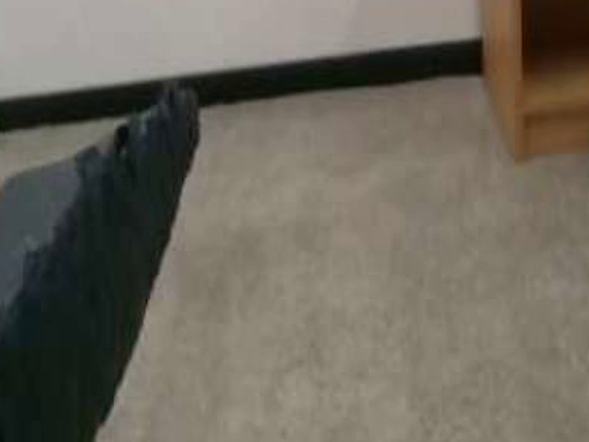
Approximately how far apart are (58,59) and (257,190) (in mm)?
464

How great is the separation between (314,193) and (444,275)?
254 millimetres

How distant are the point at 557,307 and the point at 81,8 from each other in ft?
2.952

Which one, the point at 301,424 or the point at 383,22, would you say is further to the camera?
the point at 383,22

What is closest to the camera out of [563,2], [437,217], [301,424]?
[301,424]

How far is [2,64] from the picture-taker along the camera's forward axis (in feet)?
4.472

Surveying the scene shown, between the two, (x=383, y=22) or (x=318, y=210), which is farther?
(x=383, y=22)

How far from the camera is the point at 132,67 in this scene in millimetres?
1344

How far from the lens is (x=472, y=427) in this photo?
0.685 metres

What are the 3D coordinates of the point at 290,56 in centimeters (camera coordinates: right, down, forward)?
(-0.3, -21.9, 131.2)

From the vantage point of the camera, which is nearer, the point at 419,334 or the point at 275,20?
the point at 419,334

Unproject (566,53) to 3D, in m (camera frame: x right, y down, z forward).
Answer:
(0.428, -0.197, 1.101)

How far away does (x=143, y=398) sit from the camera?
2.651 ft

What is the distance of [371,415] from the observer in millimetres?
722

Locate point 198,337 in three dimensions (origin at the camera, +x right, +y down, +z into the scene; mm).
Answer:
(-100, 93, 863)

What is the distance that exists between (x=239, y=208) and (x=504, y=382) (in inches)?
18.34

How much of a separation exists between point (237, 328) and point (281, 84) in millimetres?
538

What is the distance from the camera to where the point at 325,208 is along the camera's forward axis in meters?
1.026

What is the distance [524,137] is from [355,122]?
299mm

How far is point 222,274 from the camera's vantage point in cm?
95.2

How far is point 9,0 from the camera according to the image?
1.321 metres

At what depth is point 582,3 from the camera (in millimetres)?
1188

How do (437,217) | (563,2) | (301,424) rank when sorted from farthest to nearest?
(563,2) > (437,217) > (301,424)
